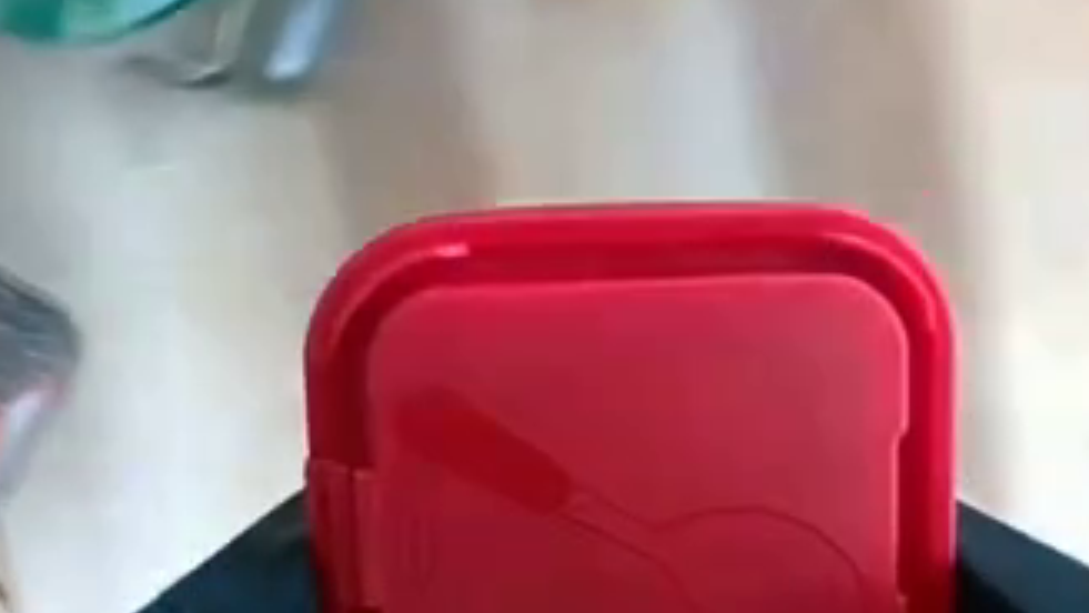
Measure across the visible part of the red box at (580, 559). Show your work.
True span ≈ 4.7 cm
Opposite edges: (314, 559), (954, 559)
Apparent span = 954 − 314 = 640 px
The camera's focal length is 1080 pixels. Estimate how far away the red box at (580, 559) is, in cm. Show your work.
Distance = focal length × true span / apparent span = 1080 × 4.7 / 640 = 7.9 cm
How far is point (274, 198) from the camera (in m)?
0.223
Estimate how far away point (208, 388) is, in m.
0.229
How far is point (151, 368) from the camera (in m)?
0.227
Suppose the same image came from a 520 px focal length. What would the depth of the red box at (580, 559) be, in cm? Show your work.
Distance = focal length × true span / apparent span = 520 × 4.7 / 640 = 3.8 cm
